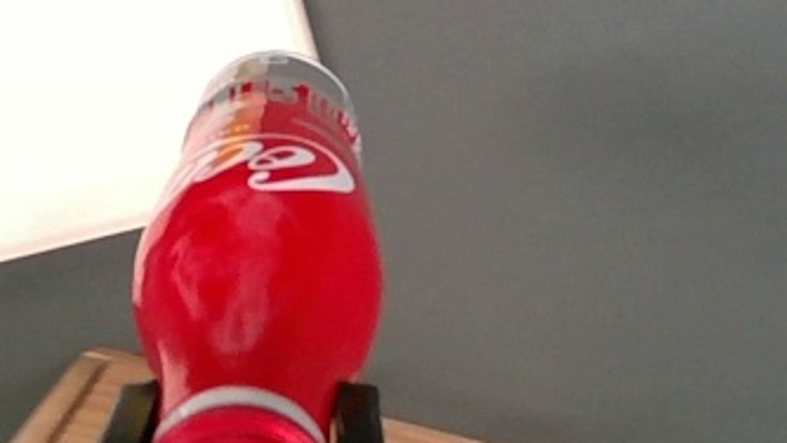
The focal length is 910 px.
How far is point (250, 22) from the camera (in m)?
0.521
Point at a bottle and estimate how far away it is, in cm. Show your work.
Location: (253, 265)
Opposite edges: (144, 352), (368, 352)
Size in the image = 368 − 144 = 224 px
Physical size ≈ 4.1 cm
Distance from the camera = focal length × physical size / size in the image = 910 × 4.1 / 224 = 16.7 cm
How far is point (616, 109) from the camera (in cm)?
51.2
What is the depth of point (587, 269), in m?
0.532
